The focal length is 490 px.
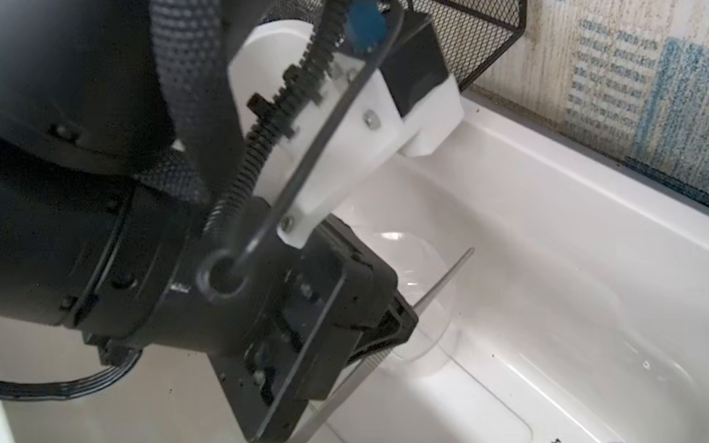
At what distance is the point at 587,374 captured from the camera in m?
0.278

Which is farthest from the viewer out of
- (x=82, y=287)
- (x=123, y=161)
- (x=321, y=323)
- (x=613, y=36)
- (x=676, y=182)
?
(x=676, y=182)

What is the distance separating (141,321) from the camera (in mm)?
149

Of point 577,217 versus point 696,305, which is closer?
point 696,305

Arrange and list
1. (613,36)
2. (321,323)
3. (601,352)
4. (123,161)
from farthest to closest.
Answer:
(613,36) > (601,352) > (321,323) > (123,161)

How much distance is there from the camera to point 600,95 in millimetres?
415

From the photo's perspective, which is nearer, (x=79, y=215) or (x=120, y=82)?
(x=120, y=82)

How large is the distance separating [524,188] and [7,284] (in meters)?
0.198

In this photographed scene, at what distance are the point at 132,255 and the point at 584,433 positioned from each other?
10.88 inches

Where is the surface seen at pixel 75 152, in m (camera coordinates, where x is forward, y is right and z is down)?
(0.106, -0.059, -0.014)

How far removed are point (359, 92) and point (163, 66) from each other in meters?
0.080

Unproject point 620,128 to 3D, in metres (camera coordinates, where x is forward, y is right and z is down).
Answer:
(0.416, 0.234, -0.077)

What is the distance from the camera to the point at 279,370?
6.50 inches

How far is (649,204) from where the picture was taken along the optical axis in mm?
183

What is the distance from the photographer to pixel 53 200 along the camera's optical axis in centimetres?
12.6

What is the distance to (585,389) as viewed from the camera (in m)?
0.289

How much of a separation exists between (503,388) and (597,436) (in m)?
0.059

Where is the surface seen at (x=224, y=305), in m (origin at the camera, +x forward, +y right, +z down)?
(0.164, -0.042, 0.026)

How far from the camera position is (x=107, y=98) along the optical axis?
0.332ft

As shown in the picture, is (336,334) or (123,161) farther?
(336,334)

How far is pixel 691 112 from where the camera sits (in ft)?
1.178

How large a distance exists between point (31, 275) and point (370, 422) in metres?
0.245
